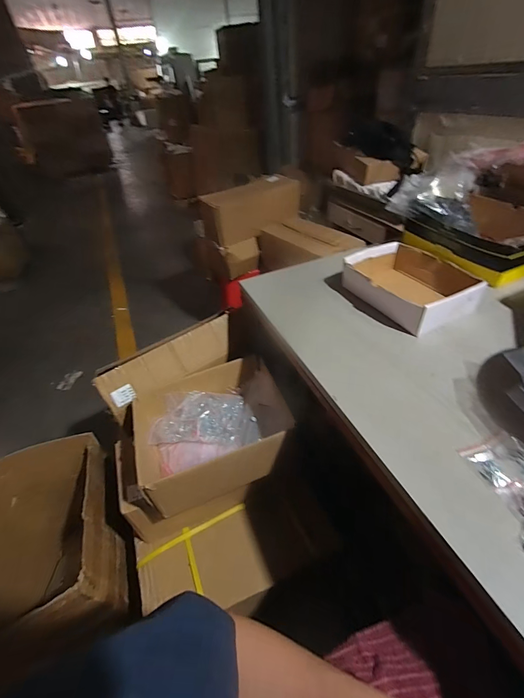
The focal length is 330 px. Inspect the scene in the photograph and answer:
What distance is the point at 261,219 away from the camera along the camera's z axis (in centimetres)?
133.7

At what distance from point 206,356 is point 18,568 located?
2.660ft

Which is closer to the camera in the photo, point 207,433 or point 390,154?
point 207,433

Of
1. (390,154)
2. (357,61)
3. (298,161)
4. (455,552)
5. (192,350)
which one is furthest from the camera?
(298,161)

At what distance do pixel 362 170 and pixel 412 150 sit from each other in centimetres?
18.9

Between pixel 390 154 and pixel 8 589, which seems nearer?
pixel 8 589

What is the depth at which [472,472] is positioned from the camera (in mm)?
409

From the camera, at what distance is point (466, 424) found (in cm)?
46.1

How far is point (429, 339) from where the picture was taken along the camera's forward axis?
59.1cm

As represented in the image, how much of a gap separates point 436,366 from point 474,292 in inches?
6.83

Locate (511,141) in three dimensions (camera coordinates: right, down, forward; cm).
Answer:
(80.3, -66.9, 105.9)

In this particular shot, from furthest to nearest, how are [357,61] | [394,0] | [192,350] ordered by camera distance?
[357,61] > [394,0] > [192,350]

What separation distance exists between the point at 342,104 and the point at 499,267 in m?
2.113

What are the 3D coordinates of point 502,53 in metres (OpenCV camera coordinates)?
(0.759, -0.934, 1.039)

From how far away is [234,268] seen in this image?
141.6cm

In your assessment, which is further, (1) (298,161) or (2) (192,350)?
(1) (298,161)

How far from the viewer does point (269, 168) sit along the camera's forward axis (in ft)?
8.362

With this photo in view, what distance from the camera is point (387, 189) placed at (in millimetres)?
1220

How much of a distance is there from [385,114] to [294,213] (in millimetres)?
1424

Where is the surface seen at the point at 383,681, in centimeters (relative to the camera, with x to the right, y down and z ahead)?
(13.9, 38.1, 37.7)

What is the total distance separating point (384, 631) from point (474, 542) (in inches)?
7.04

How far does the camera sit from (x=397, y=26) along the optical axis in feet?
6.140

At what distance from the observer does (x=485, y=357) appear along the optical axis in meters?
0.556
